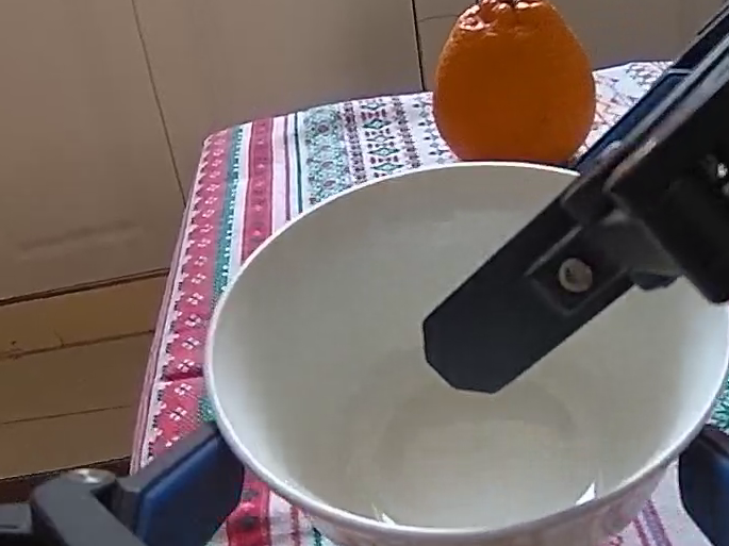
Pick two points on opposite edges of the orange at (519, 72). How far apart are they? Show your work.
Real size ≈ 7.8 cm
Edge pixels: (435, 68), (594, 76)
Size in pixels = √((594 − 435)² + (76 − 68)²) = 159 px
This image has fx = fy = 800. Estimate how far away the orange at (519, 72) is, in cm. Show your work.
Distance from the camera = focal length × real size / size in pixels = 800 × 7.8 / 159 = 39.2 cm
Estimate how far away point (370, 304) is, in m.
0.191
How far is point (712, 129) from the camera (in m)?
0.080
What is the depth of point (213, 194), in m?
0.410
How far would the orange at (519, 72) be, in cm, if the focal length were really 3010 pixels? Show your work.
Distance from the camera = focal length × real size / size in pixels = 3010 × 7.8 / 159 = 147.7 cm
